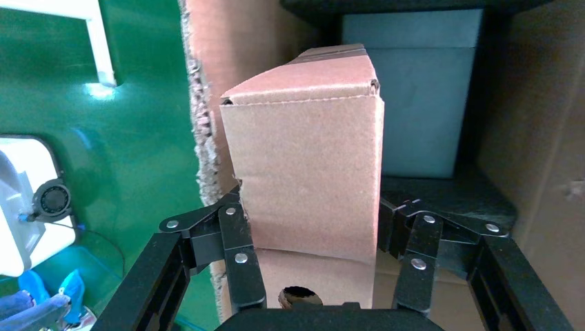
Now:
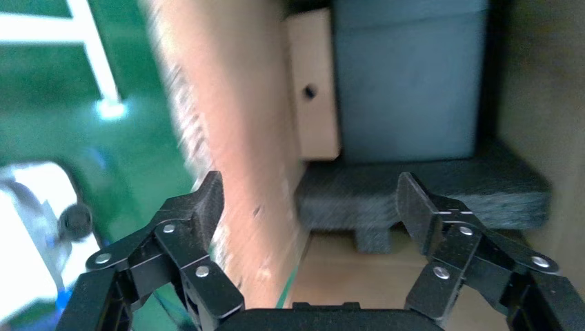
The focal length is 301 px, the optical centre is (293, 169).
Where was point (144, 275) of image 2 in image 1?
on the gripper
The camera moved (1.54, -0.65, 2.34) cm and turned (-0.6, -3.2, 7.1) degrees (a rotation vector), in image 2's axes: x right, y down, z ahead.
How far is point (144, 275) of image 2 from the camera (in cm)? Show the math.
In image 1: it moves with the camera, so can't triangulate
Depth by eye ~ 10.1 cm
